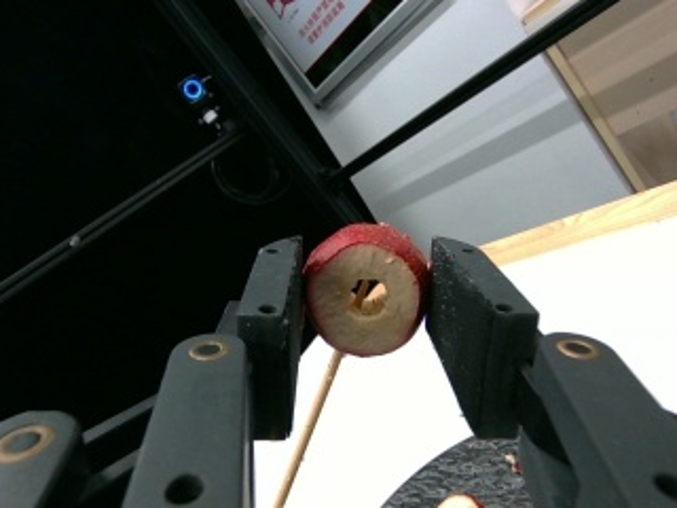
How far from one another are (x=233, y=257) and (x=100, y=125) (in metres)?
0.526

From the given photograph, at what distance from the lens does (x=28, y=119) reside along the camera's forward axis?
3.785 ft

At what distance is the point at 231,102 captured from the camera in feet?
4.800

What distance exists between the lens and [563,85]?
4.254 feet

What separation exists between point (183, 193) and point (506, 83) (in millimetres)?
1018

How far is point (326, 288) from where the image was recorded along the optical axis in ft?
0.360

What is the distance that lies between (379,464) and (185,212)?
1.184 meters

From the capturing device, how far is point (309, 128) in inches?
63.94

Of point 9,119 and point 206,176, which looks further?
point 206,176

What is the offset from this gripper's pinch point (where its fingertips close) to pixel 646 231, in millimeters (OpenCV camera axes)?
(218, -23, 225)

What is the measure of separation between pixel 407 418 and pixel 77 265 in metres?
1.079

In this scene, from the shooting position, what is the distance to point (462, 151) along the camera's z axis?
1.546 meters

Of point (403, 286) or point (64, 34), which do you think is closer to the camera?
point (403, 286)

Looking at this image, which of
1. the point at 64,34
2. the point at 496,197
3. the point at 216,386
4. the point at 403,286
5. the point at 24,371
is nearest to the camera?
the point at 216,386

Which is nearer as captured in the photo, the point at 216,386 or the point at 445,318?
the point at 216,386

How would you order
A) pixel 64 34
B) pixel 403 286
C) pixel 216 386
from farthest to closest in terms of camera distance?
pixel 64 34 → pixel 403 286 → pixel 216 386

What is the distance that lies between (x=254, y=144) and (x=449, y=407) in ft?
4.422

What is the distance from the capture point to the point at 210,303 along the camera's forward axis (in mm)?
1359

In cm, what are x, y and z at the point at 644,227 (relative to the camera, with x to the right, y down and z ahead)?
(22.9, -2.0, 34.5)

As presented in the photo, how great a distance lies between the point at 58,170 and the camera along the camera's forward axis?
1.172 metres

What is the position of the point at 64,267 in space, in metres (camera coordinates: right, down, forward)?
(-0.683, 0.034, 1.129)

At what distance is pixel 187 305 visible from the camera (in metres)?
1.314

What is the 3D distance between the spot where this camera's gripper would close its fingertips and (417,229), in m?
1.725

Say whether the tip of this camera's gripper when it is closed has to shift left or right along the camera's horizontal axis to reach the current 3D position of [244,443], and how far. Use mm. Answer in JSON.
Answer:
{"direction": "left", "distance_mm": 18}

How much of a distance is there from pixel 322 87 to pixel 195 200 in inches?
24.74

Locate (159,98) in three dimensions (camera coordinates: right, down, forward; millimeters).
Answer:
(-549, -478, 1397)

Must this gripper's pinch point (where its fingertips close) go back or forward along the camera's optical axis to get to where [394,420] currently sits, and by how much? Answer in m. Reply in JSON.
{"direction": "forward", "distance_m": 0.242}
